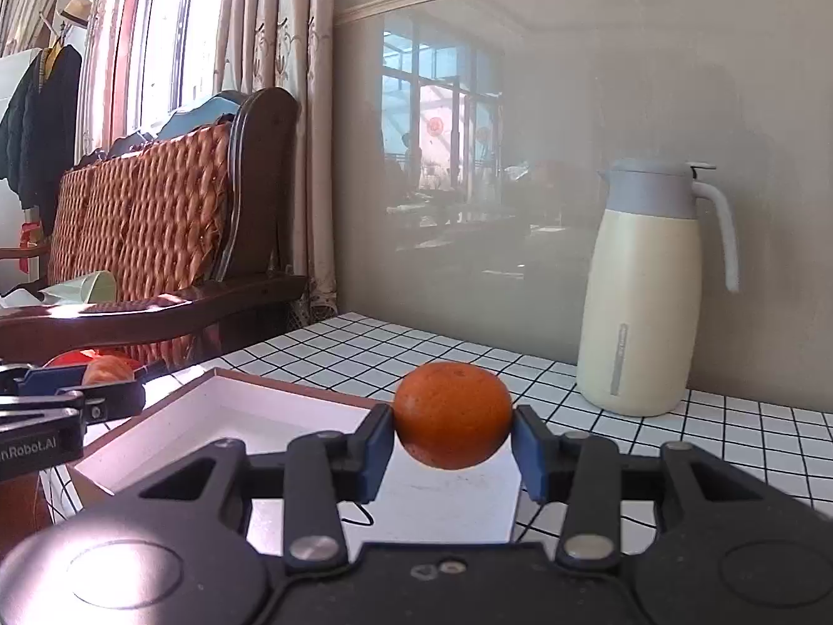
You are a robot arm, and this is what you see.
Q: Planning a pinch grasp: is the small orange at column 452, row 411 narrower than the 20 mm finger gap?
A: No.
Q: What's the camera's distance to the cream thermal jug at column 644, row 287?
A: 440 mm.
